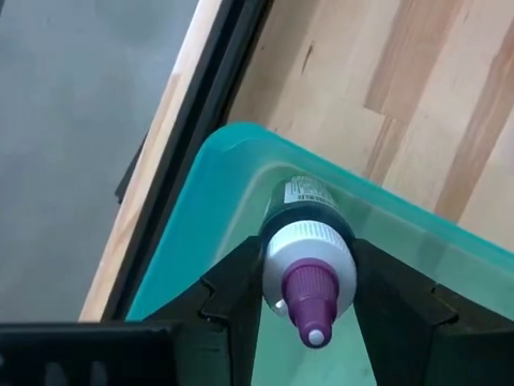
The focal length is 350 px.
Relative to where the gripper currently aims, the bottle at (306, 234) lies 3 mm left and 14 mm up.
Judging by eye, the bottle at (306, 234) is 94 mm from the camera.
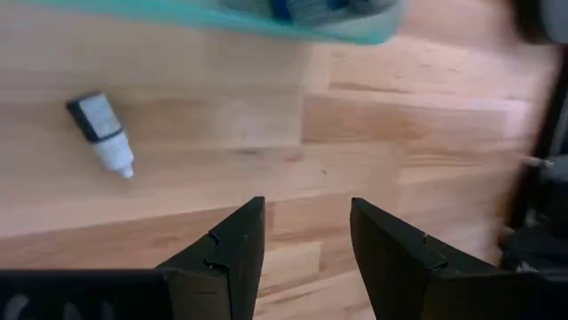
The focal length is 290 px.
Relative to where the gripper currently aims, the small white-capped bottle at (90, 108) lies 108 mm left and 32 mm up.
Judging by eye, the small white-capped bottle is 141 mm from the camera.
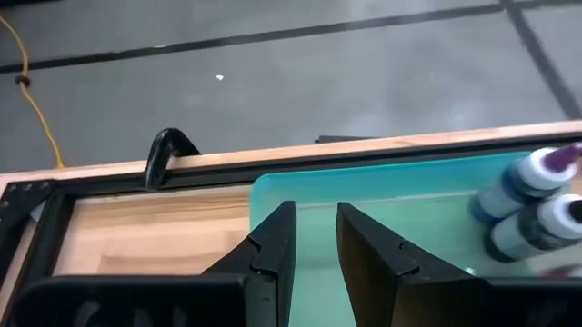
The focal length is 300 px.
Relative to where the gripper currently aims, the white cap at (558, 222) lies 165 mm right and 46 mm down.
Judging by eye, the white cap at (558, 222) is 193 mm from the camera.
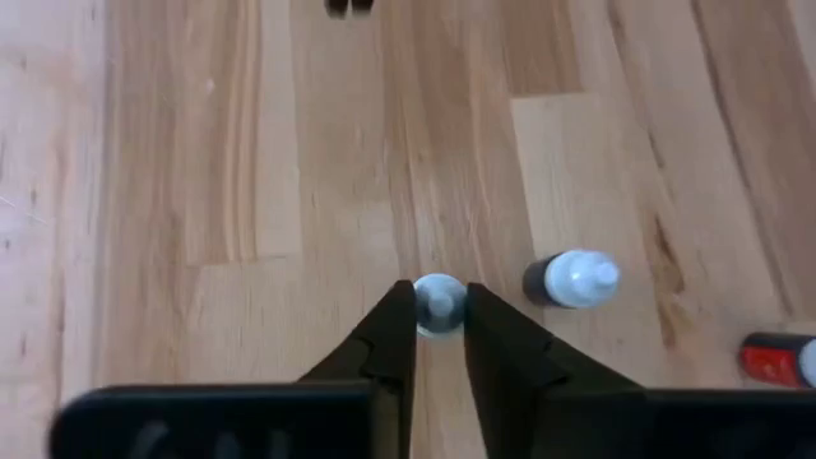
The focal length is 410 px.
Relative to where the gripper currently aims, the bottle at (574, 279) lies 36 mm right and 3 mm up.
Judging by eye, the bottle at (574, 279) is 117 mm from the camera.
